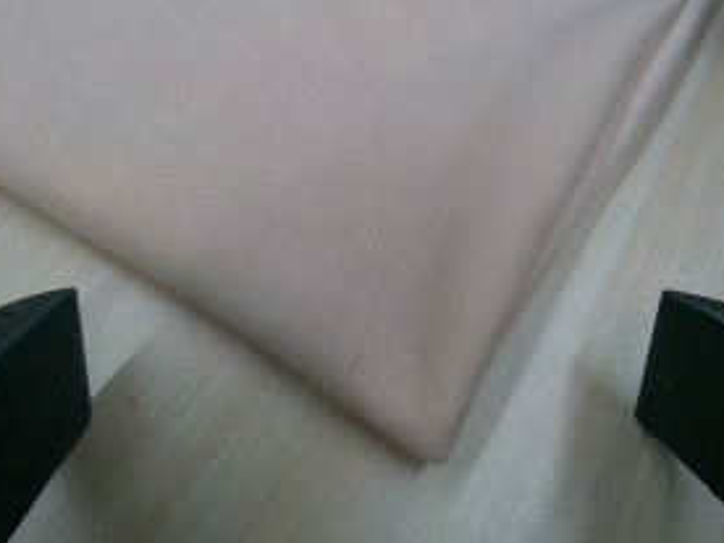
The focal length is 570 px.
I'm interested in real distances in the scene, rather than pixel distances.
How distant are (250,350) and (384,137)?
0.181ft

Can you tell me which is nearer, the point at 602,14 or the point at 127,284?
the point at 127,284

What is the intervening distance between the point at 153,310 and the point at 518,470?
0.07 meters

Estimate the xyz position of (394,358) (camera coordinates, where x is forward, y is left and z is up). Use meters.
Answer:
(0.103, -0.006, -0.015)

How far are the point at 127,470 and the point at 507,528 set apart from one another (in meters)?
0.06

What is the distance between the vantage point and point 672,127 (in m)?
0.13

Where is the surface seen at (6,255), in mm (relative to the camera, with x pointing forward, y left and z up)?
(105, 70, 3)

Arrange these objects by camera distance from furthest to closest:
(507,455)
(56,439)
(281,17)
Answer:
(281,17) > (507,455) > (56,439)

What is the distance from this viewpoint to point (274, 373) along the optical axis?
0.327 feet

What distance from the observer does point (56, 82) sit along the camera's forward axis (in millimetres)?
126

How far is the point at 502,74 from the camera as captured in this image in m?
0.14

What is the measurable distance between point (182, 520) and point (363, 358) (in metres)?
0.04

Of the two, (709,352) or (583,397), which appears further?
(583,397)

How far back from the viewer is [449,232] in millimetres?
115

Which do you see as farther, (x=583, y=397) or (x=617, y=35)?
(x=617, y=35)

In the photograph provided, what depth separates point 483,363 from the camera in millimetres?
103

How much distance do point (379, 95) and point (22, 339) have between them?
0.09 meters

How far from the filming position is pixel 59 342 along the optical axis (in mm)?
72

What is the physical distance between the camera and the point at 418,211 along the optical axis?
4.60 inches

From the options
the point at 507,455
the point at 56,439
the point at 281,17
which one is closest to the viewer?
the point at 56,439

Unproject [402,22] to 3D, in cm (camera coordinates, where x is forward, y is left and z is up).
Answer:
(14.1, -1.0, 6.1)

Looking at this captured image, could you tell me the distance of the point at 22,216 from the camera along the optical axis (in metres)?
0.11

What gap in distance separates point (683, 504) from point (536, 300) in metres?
0.04
